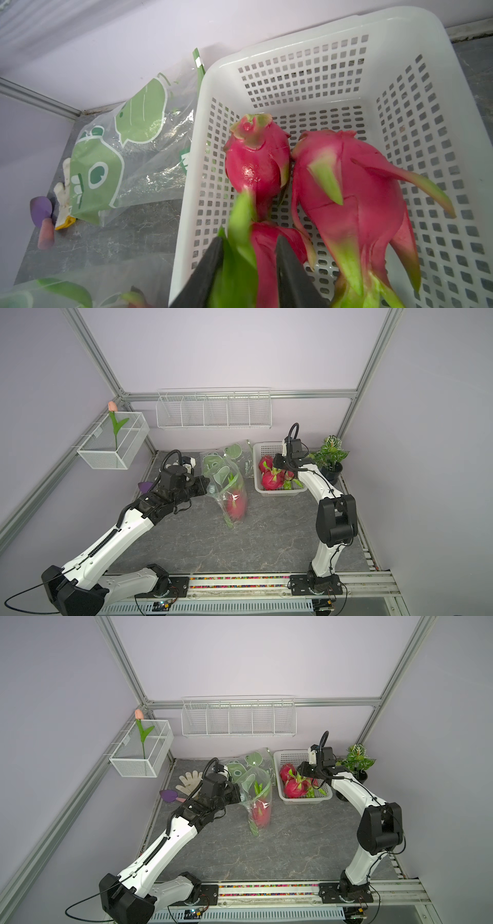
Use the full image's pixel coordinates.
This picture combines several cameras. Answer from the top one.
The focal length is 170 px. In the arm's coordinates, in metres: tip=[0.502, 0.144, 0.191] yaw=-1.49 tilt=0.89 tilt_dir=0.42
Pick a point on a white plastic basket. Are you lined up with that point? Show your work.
White plastic basket: pixel (320, 29)
Where the gripper would land if it went straight down: (248, 247)
Gap right in the image ≈ 0.062 m
Gap up in the image ≈ 0.208 m
Image right, in the arm's axes = (cos(yaw), sin(yaw)) = (cos(-1.49), sin(-1.49)) = (0.081, -0.997)
Image up, in the arm's axes = (-sin(yaw), cos(yaw)) = (0.997, 0.081)
Move = gap right · image right + gap up · image up = 0.062 · (0.081, -0.997) + 0.208 · (0.997, 0.081) = (0.212, -0.045) m
Target = tip + move = (0.502, 0.144) + (0.212, -0.045) = (0.714, 0.099) m
Distance to move = √(0.212² + (-0.045)²) = 0.217 m
Lined up (within 0.02 m)? 0.217 ≥ 0.02, so no
